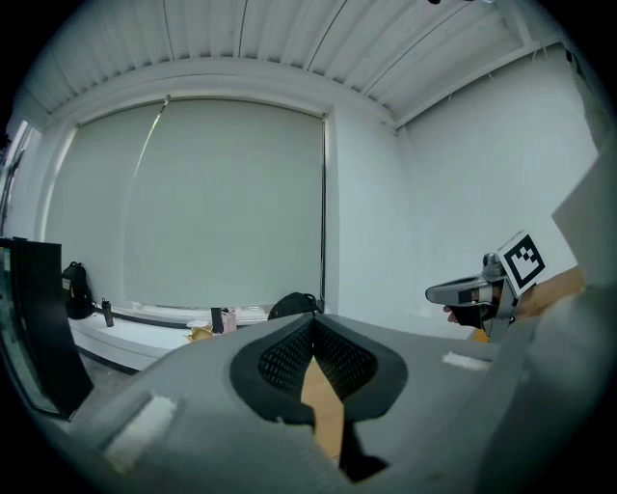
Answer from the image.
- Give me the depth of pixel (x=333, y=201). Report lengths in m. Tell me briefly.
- Its depth is about 1.19m.
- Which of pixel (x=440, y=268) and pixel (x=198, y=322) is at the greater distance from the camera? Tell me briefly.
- The farther one is pixel (x=440, y=268).
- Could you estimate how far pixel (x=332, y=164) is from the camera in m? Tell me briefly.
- Somewhere near 1.21m.
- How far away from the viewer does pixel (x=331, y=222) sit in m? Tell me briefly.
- Its depth is about 1.22m.
